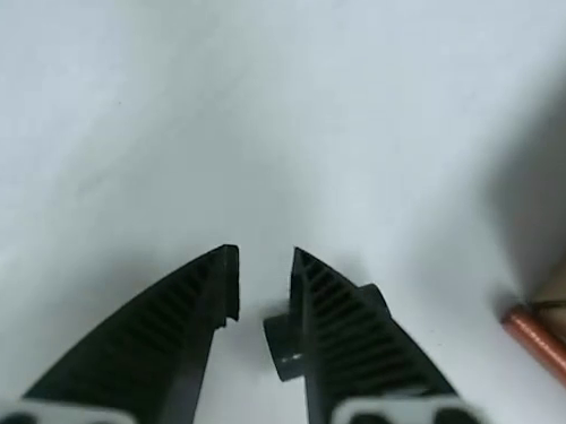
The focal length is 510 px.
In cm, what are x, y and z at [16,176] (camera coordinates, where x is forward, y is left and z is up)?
(17.2, 9.1, 1.2)

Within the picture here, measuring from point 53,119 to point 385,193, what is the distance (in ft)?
0.386

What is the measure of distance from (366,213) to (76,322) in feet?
0.321

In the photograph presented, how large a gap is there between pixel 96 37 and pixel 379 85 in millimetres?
104

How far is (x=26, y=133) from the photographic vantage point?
176 millimetres

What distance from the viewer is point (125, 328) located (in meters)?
0.100

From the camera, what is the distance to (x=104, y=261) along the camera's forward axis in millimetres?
164

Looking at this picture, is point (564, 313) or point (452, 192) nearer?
point (564, 313)

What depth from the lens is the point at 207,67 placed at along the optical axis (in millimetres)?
180

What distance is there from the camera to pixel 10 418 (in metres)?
0.073

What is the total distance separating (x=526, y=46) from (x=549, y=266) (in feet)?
0.249

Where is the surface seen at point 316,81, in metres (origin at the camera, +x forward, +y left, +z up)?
(0.177, -0.012, 0.046)

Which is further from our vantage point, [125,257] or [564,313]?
[125,257]

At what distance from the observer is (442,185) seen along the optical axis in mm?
166

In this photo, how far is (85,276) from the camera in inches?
6.43

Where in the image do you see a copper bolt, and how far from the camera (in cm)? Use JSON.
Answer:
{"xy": [559, 357], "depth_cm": 14.5}

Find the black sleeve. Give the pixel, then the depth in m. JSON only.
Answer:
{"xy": [281, 346], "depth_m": 0.145}

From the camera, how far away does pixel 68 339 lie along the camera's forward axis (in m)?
0.160

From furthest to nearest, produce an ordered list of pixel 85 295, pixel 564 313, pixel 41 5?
pixel 41 5 > pixel 85 295 > pixel 564 313
